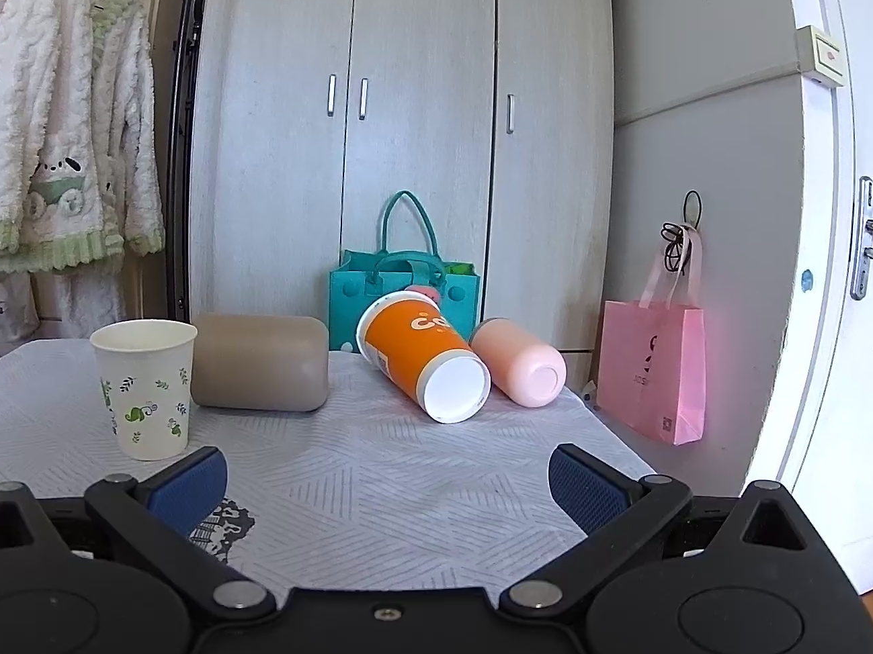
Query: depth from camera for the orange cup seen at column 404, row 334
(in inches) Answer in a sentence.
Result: Along the camera's viewing axis, the orange cup seen at column 404, row 334 is 16.7 inches out.
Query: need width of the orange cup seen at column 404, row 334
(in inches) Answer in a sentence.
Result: The orange cup seen at column 404, row 334 is roughly 2.6 inches across.
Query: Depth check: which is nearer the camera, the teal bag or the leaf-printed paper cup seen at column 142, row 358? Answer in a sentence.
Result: Of the teal bag and the leaf-printed paper cup seen at column 142, row 358, the lower depth value goes to the leaf-printed paper cup.
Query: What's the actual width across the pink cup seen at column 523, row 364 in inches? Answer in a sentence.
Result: In reality, the pink cup seen at column 523, row 364 is 2.2 inches wide.
